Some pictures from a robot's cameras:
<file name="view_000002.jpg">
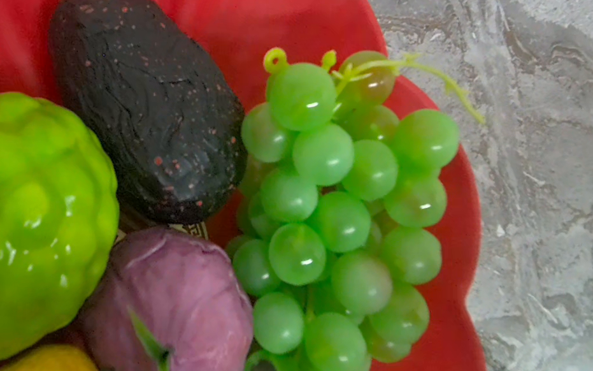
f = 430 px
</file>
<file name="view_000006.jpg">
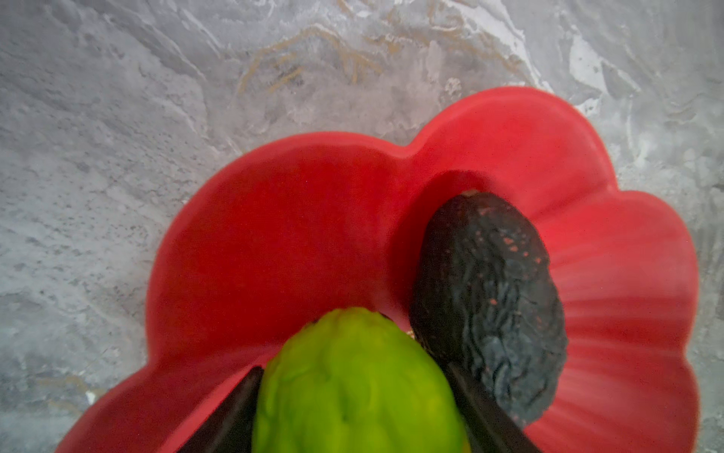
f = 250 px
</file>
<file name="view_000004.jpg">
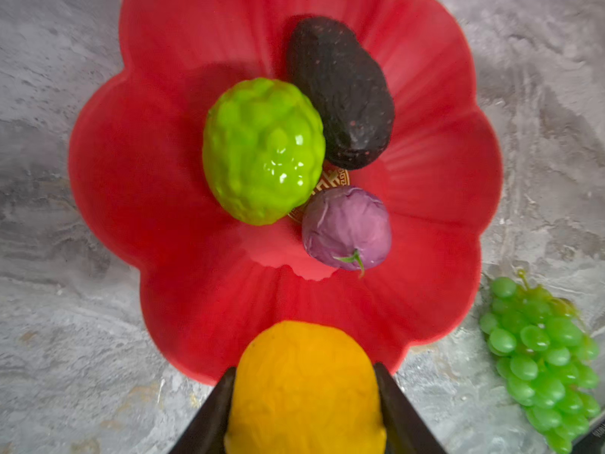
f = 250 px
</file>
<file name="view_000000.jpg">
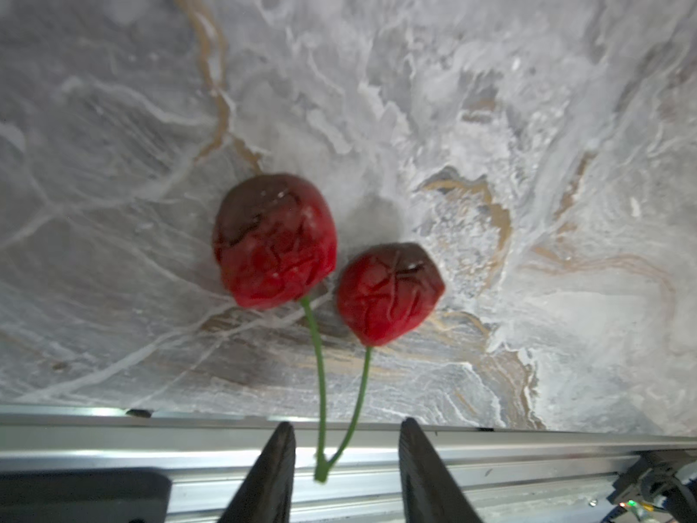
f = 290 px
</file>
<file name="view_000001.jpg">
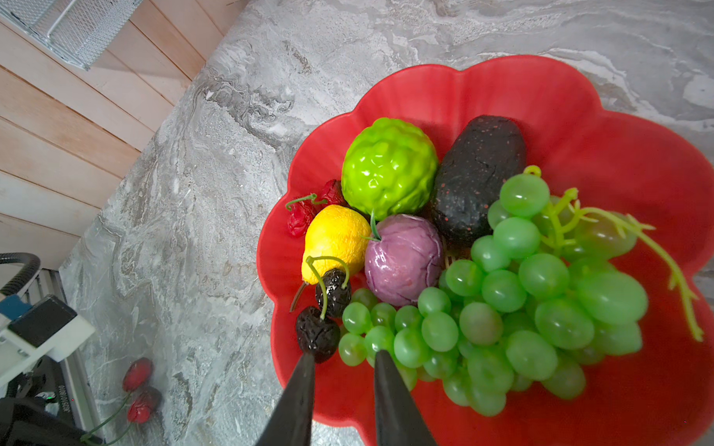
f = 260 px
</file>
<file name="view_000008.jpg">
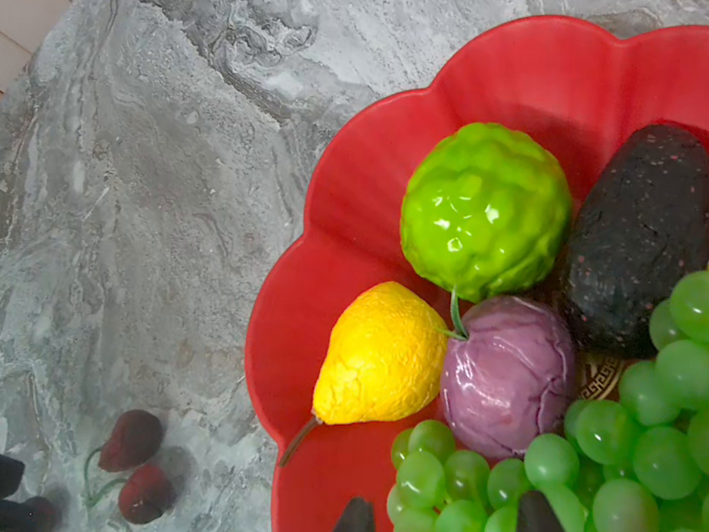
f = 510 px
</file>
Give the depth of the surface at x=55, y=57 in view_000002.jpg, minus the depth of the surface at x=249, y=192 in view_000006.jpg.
6.3 centimetres
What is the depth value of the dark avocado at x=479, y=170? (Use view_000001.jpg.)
About 15.8 centimetres
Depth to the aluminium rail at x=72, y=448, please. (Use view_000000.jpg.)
About 9.8 centimetres
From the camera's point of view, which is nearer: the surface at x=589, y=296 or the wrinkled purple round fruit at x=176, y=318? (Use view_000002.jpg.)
The wrinkled purple round fruit at x=176, y=318
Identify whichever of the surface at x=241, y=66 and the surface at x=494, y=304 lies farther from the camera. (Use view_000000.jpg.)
The surface at x=494, y=304
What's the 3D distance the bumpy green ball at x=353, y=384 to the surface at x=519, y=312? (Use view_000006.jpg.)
About 6.1 centimetres
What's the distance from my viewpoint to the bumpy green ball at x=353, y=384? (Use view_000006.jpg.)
About 7.0 centimetres
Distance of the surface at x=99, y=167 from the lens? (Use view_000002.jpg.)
About 11.0 centimetres
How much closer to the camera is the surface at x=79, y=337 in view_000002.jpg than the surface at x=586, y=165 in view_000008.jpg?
9.7 centimetres
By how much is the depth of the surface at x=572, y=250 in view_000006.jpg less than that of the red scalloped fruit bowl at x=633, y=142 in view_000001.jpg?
2.2 centimetres
